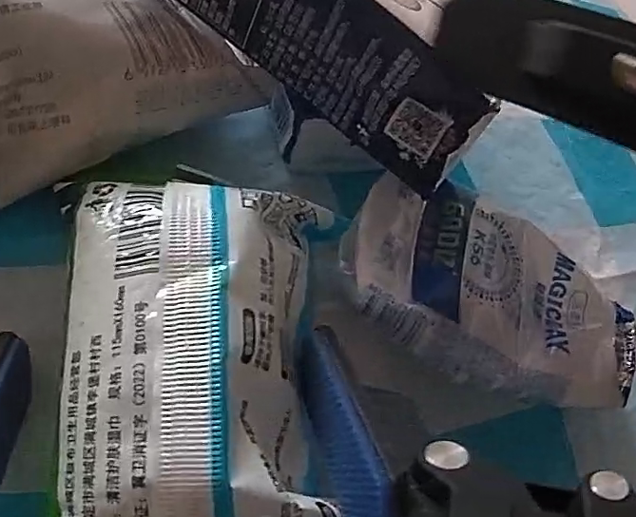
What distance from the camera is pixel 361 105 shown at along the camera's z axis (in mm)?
142

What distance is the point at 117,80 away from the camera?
0.13m

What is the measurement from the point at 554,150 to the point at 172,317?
188 mm

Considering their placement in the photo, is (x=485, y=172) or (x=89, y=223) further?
(x=485, y=172)

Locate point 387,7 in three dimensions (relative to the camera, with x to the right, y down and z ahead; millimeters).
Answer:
(18, -56, 125)

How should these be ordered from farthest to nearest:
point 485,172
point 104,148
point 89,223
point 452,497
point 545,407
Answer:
1. point 485,172
2. point 545,407
3. point 104,148
4. point 89,223
5. point 452,497

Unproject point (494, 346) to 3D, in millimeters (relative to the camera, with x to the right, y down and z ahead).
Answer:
(44, 22, 139)

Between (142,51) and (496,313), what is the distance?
11.0 cm

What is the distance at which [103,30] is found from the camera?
127 mm

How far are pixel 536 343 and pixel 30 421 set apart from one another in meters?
0.12

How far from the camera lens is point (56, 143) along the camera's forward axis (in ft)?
0.42

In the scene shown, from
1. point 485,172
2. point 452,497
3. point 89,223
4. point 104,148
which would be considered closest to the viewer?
point 452,497

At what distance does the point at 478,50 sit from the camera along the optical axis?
0.303 ft

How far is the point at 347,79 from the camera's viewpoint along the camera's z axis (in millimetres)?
140

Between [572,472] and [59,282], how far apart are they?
0.15 m

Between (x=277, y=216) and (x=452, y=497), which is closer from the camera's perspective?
(x=452, y=497)

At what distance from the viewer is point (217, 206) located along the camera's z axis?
0.377 ft

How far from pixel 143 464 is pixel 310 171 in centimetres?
10.7

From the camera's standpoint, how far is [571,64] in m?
0.08

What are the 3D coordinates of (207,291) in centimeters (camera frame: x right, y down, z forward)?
(-1.9, 0.6, 10.2)

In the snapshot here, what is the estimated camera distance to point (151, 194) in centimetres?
11.9

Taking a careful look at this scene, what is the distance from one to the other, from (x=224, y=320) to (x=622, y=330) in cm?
12.1
